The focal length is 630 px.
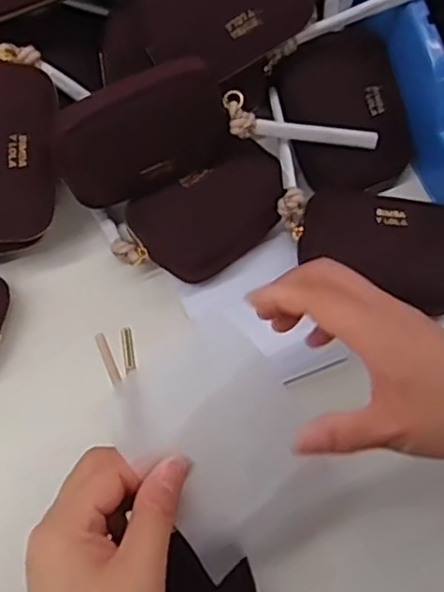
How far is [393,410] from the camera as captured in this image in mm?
306

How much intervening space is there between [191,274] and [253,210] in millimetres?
63

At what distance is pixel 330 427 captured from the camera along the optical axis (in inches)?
11.93

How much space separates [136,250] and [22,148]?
0.103 metres

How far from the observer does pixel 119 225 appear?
46.3cm

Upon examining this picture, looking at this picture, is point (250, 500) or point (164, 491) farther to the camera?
point (250, 500)

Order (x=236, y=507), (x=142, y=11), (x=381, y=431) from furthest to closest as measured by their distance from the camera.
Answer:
(x=142, y=11), (x=236, y=507), (x=381, y=431)

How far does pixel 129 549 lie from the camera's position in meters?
0.290

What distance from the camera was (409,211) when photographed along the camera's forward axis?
0.455 m

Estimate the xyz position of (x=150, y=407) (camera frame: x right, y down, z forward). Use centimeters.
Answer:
(-3.9, 6.0, 33.9)

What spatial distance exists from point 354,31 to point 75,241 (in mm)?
262

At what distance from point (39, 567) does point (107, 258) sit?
0.762 feet

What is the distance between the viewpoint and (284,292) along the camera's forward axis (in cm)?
33.6

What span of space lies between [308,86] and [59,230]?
21.4cm

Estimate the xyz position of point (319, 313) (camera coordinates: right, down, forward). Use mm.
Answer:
(49, 9, 325)

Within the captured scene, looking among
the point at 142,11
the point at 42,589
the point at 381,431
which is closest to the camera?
the point at 42,589

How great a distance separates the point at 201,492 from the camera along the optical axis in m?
0.329

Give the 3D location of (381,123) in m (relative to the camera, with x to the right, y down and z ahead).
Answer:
(0.116, -0.126, 0.465)

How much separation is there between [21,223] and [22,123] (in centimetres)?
6.6

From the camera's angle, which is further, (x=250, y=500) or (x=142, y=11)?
(x=142, y=11)

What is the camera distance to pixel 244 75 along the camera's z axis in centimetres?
46.9

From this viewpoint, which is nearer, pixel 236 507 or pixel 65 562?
pixel 65 562

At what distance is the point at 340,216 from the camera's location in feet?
1.487
